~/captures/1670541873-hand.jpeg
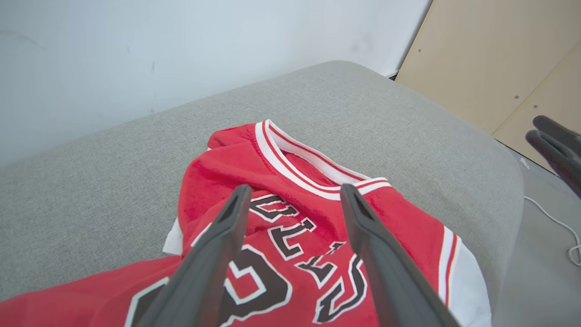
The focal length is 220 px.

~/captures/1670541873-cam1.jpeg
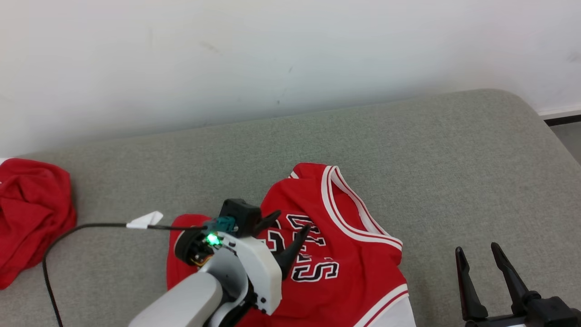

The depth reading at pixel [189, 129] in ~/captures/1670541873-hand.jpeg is 0.30 m.
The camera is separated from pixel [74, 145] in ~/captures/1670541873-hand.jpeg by 0.27 m.
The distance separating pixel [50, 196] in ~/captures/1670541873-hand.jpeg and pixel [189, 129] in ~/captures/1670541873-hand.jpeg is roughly 0.16 m.
